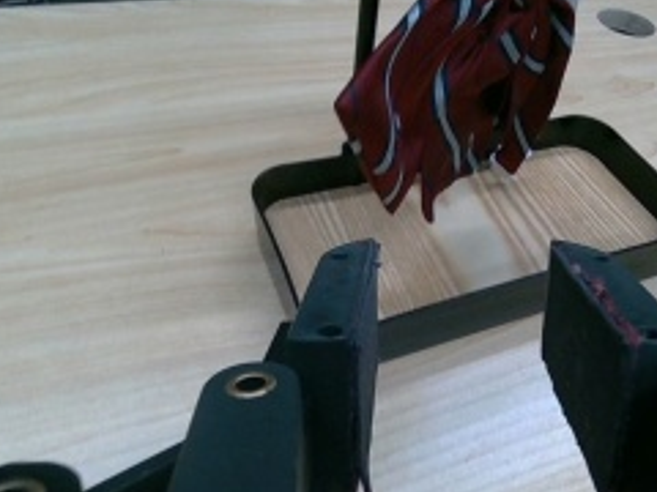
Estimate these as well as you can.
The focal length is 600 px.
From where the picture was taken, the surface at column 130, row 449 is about 22 cm away.
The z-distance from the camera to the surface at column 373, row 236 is 28 cm.
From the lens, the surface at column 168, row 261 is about 28 cm away.
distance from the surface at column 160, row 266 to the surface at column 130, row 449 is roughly 8 cm
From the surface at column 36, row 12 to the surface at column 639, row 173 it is 40 cm.
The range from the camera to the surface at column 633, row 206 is 30 cm.
